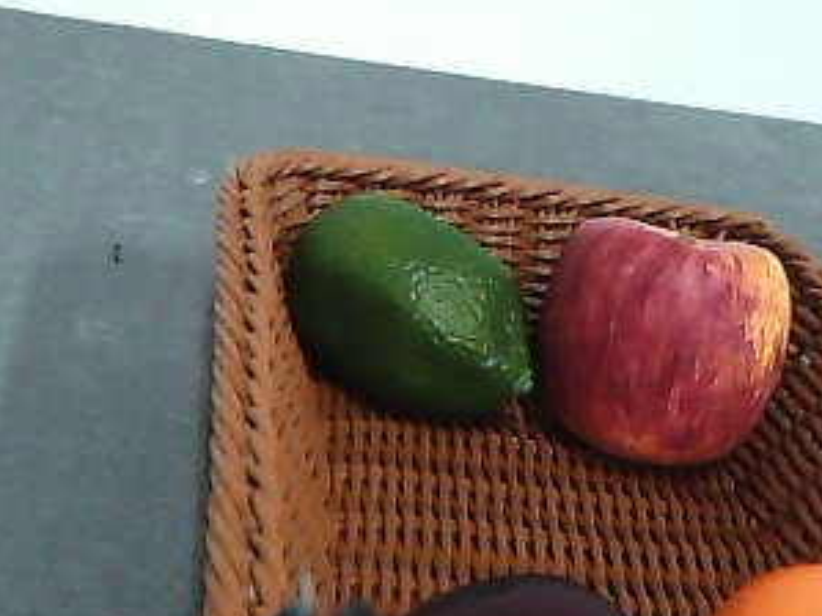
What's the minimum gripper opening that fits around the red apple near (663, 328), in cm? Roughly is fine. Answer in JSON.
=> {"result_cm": 7}
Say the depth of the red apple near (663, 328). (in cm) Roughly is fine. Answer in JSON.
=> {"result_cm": 34}
